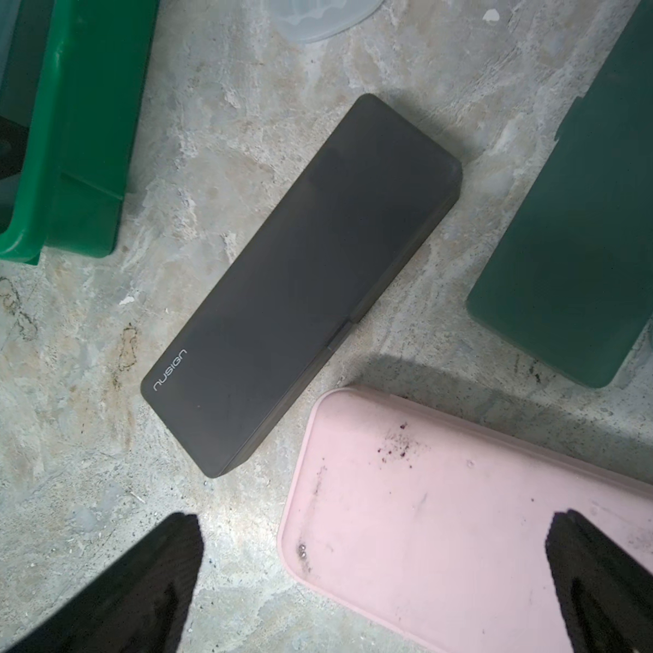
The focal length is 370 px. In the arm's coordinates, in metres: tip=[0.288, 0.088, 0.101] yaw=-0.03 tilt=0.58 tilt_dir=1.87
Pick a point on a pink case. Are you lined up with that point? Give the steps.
Pink case: pixel (425, 501)
Where the gripper would land: (396, 460)
Gap right in the picture ≈ 0.012 m
Gap up in the picture ≈ -0.016 m
Picture right, in the arm's axes = (cos(yaw), sin(yaw)) = (cos(-0.03), sin(-0.03)) = (1.000, -0.030)
Picture up, in the arm's axes = (-sin(yaw), cos(yaw)) = (0.030, 1.000)
Move = gap right * picture right + gap up * picture up = 0.012 * (1.000, -0.030) + (-0.016) * (0.030, 1.000) = (0.012, -0.016) m
Goal = tip + move = (0.288, 0.088) + (0.012, -0.016) = (0.300, 0.072) m
Distance to move = sqrt(0.012^2 + (-0.016)^2) = 0.02000 m
Lined up (within 0.02 m)? 0.02000 >= 0.02, so no
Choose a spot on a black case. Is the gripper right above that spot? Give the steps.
Black case: pixel (375, 192)
Where the gripper would land: (396, 460)
Gap right in the picture ≈ -0.013 m
Gap up in the picture ≈ 0.120 m
Picture right, in the arm's axes = (cos(yaw), sin(yaw)) = (cos(-0.03), sin(-0.03)) = (1.000, -0.030)
Picture up, in the arm's axes = (-sin(yaw), cos(yaw)) = (0.030, 1.000)
Move = gap right * picture right + gap up * picture up = -0.013 * (1.000, -0.030) + 0.120 * (0.030, 1.000) = (-0.009, 0.120) m
Goal = tip + move = (0.288, 0.088) + (-0.009, 0.120) = (0.279, 0.208) m
Distance to move = sqrt((-0.009)^2 + 0.120^2) = 0.120 m
Lined up (within 0.02 m)? 0.120 >= 0.02, so no
